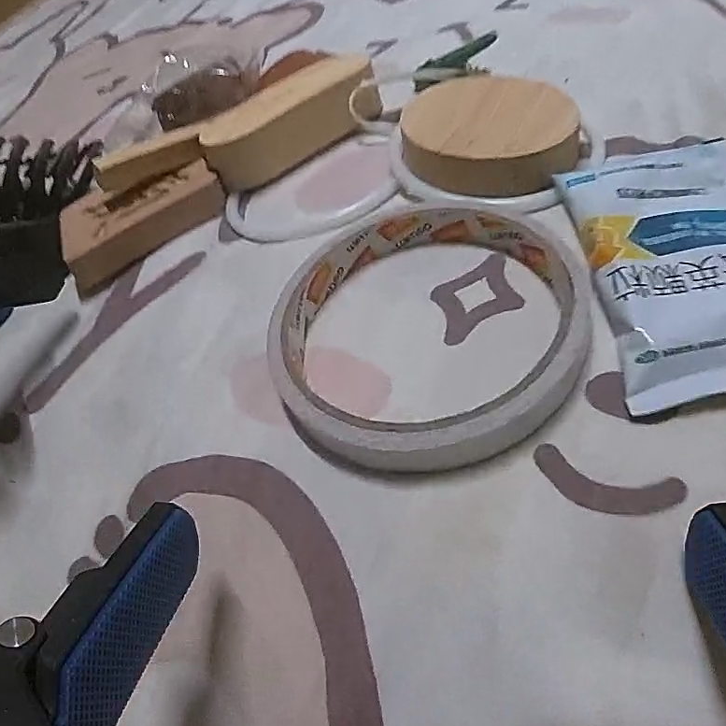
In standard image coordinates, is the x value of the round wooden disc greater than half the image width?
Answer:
Yes
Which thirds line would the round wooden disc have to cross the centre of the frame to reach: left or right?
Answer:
Left
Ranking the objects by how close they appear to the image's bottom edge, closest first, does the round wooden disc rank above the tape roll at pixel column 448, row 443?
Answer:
No
